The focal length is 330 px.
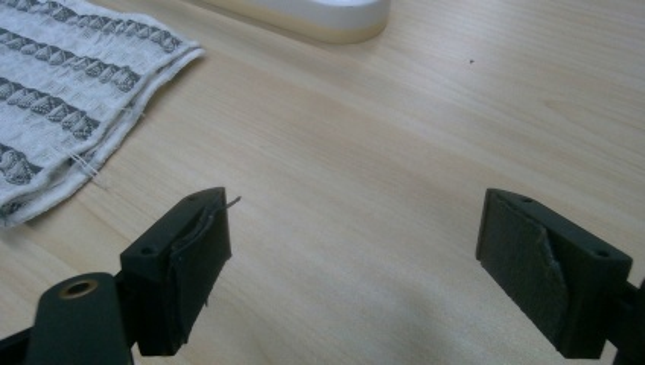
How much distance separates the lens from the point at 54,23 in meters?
0.222

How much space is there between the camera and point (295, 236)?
141mm

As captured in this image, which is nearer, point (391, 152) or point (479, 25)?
point (391, 152)

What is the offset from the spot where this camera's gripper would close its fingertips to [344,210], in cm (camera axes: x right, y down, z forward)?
(0.1, 0.6, 3.5)

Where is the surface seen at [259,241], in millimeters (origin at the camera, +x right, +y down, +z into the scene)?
(-27, 25, 140)

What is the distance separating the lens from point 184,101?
0.186 m

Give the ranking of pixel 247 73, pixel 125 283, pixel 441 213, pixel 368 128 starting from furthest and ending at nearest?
pixel 247 73
pixel 368 128
pixel 441 213
pixel 125 283

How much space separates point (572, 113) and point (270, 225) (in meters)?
0.172

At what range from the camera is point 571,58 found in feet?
0.667

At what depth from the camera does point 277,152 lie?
0.543ft

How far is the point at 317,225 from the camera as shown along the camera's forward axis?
144 mm

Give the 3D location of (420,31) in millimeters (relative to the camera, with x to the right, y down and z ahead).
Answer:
(66, -101, 220)

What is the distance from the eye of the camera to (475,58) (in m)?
0.204

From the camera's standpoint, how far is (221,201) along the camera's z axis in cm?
8.8

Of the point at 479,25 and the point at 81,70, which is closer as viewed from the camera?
the point at 81,70

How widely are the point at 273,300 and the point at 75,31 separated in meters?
0.222

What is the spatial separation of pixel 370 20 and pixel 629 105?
5.96 inches

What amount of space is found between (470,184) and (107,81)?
200 mm

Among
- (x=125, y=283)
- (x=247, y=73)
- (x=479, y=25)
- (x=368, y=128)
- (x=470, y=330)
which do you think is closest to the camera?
(x=125, y=283)

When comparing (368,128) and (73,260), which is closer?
(73,260)

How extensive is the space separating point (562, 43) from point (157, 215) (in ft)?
0.851

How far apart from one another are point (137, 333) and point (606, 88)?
0.249 m

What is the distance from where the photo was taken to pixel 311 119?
0.583 feet

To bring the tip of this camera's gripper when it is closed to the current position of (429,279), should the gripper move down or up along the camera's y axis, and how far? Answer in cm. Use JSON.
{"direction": "down", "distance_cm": 3.2}

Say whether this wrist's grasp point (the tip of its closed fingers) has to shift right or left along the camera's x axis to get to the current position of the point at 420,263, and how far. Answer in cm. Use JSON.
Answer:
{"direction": "right", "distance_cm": 3.1}

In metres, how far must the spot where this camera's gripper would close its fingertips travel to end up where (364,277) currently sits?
0.037

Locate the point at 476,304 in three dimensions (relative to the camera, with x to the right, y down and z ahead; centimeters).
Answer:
(5.9, 4.7, 12.5)
